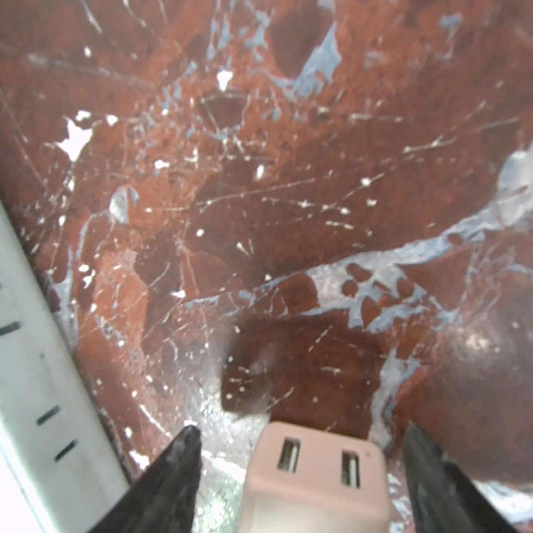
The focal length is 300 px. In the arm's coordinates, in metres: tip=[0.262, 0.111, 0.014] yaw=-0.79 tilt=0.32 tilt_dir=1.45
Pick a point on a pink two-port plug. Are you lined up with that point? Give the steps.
Pink two-port plug: pixel (314, 475)
Going straight down, the gripper lands at: (294, 440)
Error right in the image: about 0.008 m
Error up in the image: about -0.001 m
Image right, in the arm's axes = (cos(yaw), sin(yaw)) = (cos(-0.79), sin(-0.79)) = (0.704, -0.710)
Image up, in the arm's axes = (-sin(yaw), cos(yaw)) = (0.710, 0.704)
Move = error right * image right + error up * image up = 0.008 * (0.704, -0.710) + (-0.001) * (0.710, 0.704) = (0.005, -0.006) m
Goal = tip + move = (0.262, 0.111) + (0.005, -0.006) = (0.267, 0.105) m
Distance to move = sqrt(0.005^2 + (-0.006)^2) = 0.008 m
Lined up (within 0.02 m)? 0.008 < 0.02, so yes
